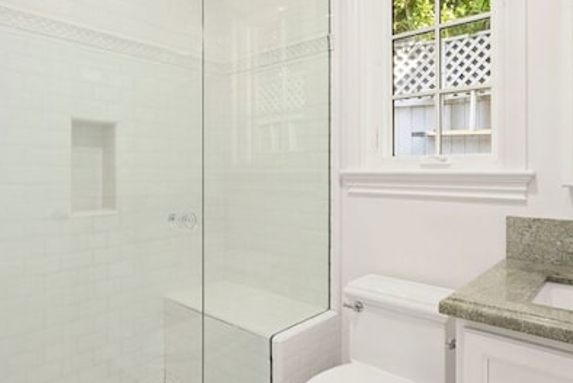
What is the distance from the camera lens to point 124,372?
197cm

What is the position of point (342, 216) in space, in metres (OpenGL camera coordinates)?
(0.28, -0.12, -1.94)

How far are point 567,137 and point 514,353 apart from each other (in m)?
0.73

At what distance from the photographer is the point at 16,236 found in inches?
67.7

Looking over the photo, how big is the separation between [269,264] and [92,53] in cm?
130

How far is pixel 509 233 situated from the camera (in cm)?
139

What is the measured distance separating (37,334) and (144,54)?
4.29ft

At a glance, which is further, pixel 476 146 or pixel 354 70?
pixel 354 70

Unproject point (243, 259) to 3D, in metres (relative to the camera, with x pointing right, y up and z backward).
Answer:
(-0.22, -0.37, -2.20)

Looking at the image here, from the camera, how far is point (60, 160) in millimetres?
1803

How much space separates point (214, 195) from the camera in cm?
209

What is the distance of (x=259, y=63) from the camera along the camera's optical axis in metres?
2.07

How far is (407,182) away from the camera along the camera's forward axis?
1676 millimetres

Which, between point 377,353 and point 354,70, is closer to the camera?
point 377,353

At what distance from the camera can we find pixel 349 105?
73.5 inches

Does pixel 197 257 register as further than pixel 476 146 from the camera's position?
Yes

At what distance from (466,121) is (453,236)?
481 millimetres

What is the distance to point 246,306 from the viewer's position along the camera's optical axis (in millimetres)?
1995

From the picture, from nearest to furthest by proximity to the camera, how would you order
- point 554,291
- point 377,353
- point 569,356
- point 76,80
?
point 569,356, point 554,291, point 377,353, point 76,80

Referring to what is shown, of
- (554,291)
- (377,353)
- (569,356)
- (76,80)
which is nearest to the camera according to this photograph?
(569,356)

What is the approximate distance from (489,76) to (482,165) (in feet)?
1.18

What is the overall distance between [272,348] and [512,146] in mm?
1234

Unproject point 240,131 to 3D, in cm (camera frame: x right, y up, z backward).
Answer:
(-23, 32, -212)
